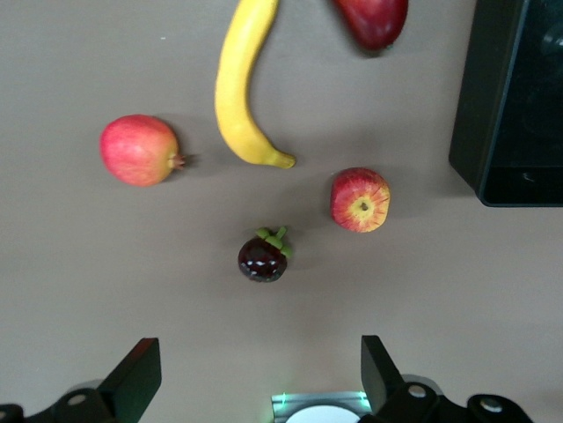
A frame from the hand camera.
Select right or left: which side of the banana is the gripper on in the image?
A) left
B) right
B) right

Using the apple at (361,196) as the anchor, which vertical direction in the image is the banana? Select up or down.
A) down
B) up
B) up

Quick check: if the gripper pushes 10 cm straight ahead, do the fingertips stop short of the apple?
A) Yes
B) No
A) Yes

Given the apple, is the banana left or right of it in the image?
A) right
B) left
B) left

i'm wondering: would 30 cm forward leave the fingertips short of the banana?
A) Yes
B) No
B) No

